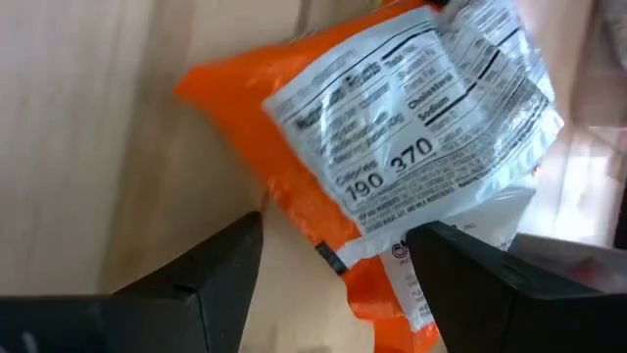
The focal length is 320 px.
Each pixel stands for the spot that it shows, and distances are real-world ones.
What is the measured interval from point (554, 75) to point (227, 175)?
0.755 ft

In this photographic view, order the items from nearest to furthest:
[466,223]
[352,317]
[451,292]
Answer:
[451,292] → [466,223] → [352,317]

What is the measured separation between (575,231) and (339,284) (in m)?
0.240

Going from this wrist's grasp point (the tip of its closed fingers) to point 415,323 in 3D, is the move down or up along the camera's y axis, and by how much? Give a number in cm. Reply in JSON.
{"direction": "down", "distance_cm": 3.1}

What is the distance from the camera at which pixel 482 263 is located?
0.230 ft

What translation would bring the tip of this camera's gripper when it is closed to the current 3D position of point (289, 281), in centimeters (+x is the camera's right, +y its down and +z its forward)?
(-1.9, 2.2, 1.5)

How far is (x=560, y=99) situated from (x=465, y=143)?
0.596 ft

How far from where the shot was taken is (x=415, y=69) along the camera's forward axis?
94mm

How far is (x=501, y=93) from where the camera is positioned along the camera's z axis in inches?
3.91

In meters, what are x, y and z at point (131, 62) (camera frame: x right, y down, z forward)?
(-0.051, -0.032, 0.090)

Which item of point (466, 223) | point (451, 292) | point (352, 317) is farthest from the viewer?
point (352, 317)

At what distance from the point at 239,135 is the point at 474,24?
8.1cm

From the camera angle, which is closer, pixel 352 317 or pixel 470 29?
pixel 470 29

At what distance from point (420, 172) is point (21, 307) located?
9.0cm

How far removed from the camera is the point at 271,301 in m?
0.121

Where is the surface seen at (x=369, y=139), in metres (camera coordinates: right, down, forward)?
(0.017, -0.011, 0.093)

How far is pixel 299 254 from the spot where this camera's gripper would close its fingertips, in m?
0.025

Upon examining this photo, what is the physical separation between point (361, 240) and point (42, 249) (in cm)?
8.8

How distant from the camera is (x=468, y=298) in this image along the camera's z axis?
0.073 meters

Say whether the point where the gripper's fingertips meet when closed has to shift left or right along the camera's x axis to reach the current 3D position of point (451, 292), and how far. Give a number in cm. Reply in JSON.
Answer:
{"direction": "right", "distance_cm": 2.5}

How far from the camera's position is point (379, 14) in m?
0.097

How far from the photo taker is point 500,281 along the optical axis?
0.207 ft

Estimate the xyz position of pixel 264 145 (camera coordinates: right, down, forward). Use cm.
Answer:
(-1.4, -0.9, 9.5)

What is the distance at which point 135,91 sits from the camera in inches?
3.59

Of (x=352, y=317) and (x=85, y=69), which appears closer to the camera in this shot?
(x=85, y=69)

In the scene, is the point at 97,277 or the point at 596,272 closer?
the point at 97,277

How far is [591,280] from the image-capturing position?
5.55 inches
